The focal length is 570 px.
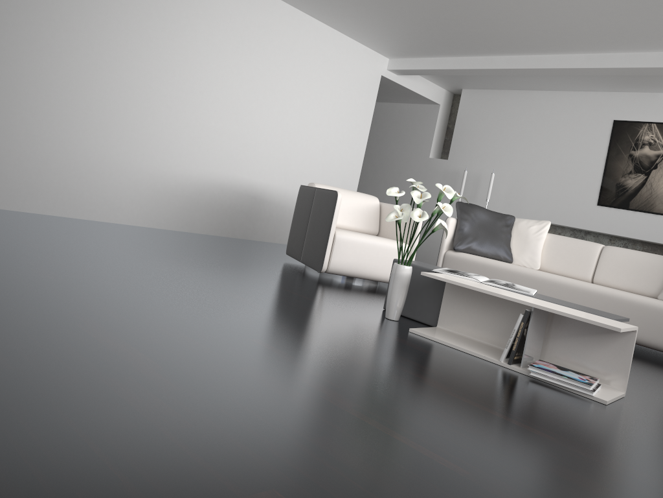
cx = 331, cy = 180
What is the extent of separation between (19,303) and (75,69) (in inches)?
118

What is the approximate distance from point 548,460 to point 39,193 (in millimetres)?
4116

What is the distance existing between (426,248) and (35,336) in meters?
6.65

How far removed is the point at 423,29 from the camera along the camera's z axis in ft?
19.2

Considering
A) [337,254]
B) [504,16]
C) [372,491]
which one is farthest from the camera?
[504,16]

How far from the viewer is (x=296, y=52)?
614 cm

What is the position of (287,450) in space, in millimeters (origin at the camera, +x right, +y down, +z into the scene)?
(-99, 613, 1294)

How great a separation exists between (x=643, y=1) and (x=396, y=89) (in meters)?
3.86

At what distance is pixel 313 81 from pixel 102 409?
5328 millimetres

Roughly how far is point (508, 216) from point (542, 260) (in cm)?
47

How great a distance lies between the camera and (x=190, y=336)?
6.64ft

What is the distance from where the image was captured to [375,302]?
12.0 ft

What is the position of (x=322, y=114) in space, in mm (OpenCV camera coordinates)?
(-100, -756, 6538)

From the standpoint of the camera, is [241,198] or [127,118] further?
[241,198]

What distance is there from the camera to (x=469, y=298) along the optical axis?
3072mm

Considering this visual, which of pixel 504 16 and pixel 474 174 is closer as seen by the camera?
pixel 504 16

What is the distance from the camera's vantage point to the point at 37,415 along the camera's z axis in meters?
1.21

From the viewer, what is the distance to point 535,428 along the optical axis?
6.01 feet

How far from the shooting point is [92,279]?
8.49 ft

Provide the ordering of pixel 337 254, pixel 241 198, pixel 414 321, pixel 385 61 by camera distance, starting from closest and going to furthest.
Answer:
pixel 414 321 → pixel 337 254 → pixel 241 198 → pixel 385 61

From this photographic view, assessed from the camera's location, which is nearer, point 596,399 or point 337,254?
point 596,399

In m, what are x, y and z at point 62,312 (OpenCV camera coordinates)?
(-0.93, 0.46, 1.98)

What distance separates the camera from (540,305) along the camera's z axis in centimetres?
258
